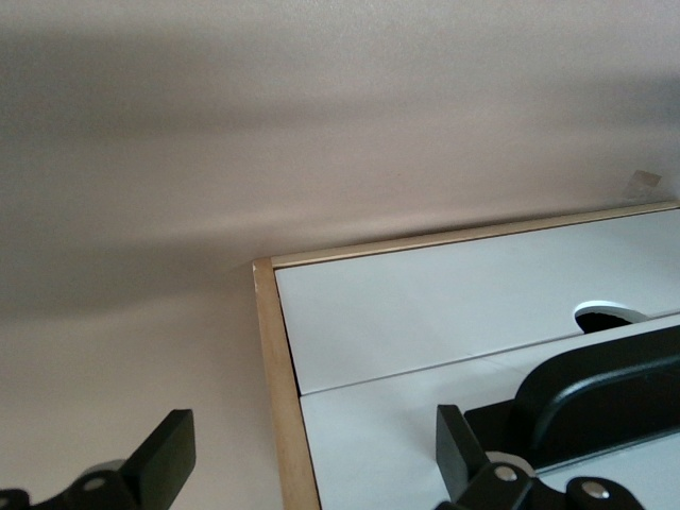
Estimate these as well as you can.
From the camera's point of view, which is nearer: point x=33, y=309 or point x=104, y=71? Point x=104, y=71
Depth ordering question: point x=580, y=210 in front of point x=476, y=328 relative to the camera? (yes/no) No
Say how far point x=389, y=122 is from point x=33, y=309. About 23.7 centimeters
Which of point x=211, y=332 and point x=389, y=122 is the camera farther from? Point x=211, y=332
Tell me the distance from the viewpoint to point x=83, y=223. About 22.4 centimeters
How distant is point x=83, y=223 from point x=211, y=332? About 10.6 centimeters
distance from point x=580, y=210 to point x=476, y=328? About 16.7 centimeters
